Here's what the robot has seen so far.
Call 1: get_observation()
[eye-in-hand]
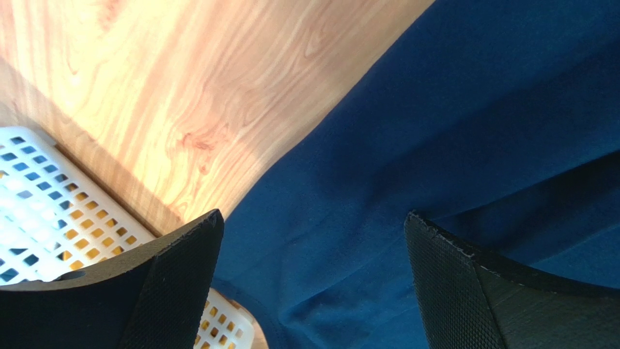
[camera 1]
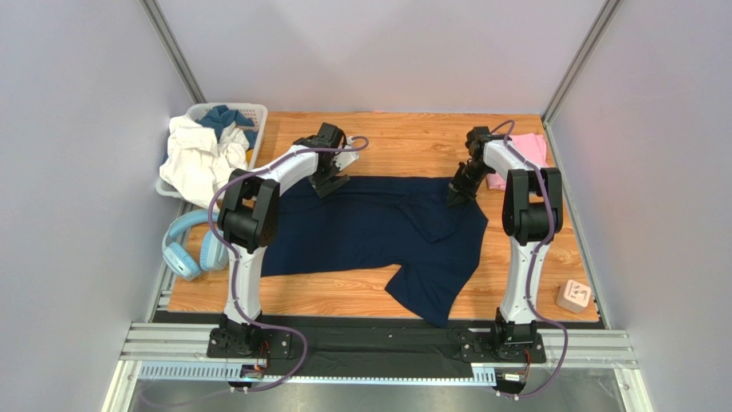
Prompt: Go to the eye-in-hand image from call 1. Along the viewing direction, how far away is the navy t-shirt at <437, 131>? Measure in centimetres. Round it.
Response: 12

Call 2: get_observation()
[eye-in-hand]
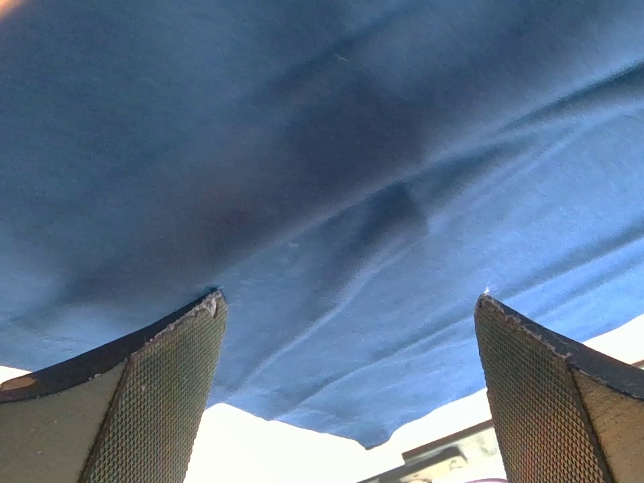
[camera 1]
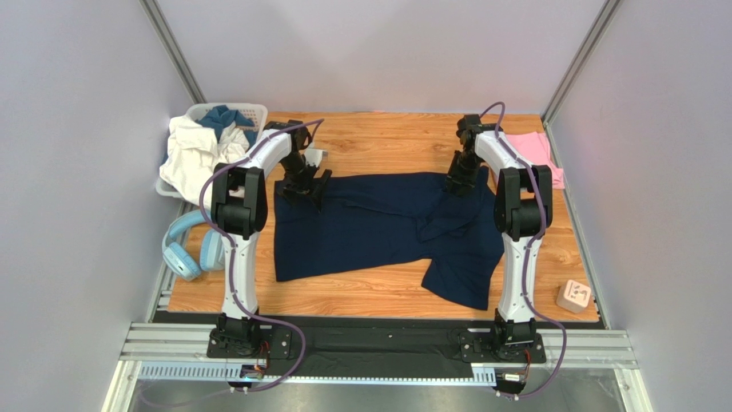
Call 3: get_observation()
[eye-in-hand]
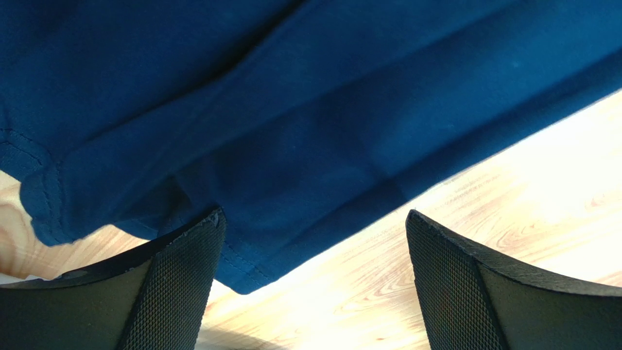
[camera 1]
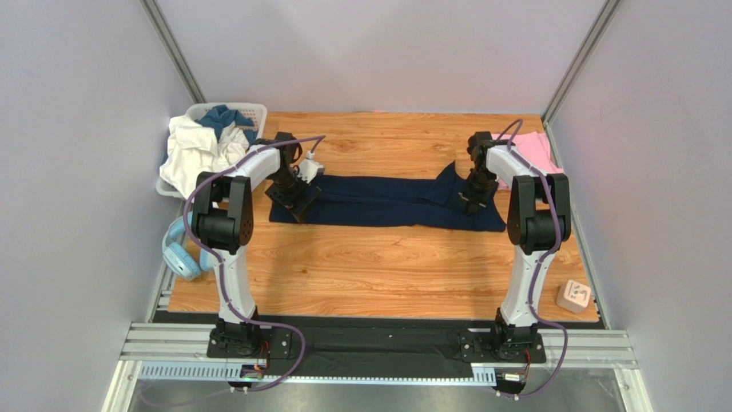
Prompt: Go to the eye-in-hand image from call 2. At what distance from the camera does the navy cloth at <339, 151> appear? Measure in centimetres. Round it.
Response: 12

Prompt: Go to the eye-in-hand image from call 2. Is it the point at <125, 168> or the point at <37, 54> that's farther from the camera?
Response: point at <125, 168>

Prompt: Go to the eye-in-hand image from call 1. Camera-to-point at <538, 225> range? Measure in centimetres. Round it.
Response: 12

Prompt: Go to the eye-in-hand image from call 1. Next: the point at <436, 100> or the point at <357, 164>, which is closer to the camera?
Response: point at <436, 100>

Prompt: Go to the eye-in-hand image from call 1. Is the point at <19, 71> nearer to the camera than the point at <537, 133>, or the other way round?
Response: point at <537, 133>

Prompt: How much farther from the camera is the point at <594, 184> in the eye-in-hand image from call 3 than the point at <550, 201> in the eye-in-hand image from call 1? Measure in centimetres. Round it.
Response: 5

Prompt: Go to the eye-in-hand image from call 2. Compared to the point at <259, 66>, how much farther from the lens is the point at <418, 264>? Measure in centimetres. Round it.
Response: 8

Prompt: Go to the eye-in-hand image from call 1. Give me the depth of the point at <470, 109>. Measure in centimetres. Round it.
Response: 11

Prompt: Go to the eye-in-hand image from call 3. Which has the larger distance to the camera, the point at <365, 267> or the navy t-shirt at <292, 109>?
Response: point at <365, 267>

